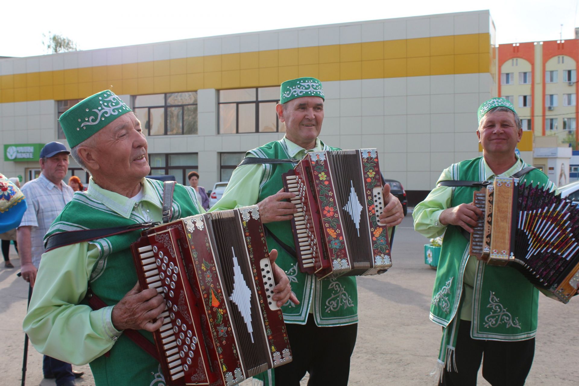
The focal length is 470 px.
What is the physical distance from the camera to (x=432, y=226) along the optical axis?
10.0ft

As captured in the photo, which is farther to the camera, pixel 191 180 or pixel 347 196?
pixel 191 180

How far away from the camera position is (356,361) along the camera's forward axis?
4.28 m

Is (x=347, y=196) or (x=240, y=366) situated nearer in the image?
(x=240, y=366)

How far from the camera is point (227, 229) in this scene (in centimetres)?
189

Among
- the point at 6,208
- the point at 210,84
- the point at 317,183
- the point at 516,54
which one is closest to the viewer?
the point at 317,183

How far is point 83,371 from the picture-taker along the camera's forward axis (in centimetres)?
425

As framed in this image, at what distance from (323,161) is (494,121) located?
1213mm

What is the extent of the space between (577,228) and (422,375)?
6.18 ft

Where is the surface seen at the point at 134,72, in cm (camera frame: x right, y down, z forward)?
(-802, -621, 2403)

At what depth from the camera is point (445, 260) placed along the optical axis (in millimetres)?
3088

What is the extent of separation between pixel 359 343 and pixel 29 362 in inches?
126

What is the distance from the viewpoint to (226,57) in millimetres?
22578

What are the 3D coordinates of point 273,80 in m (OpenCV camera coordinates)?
(-0.77, -5.30, 21.94)

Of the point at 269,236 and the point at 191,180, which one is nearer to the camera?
the point at 269,236

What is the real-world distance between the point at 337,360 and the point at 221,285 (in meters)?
1.19

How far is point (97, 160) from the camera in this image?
1927 mm

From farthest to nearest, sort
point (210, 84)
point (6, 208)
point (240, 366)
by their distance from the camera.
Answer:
point (210, 84), point (6, 208), point (240, 366)

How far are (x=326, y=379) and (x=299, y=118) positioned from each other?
1.56m

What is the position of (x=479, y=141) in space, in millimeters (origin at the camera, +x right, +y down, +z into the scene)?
(1302, -353, 3186)

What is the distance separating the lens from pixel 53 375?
4.10m

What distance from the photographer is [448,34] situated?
19625mm

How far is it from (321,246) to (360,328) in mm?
2902
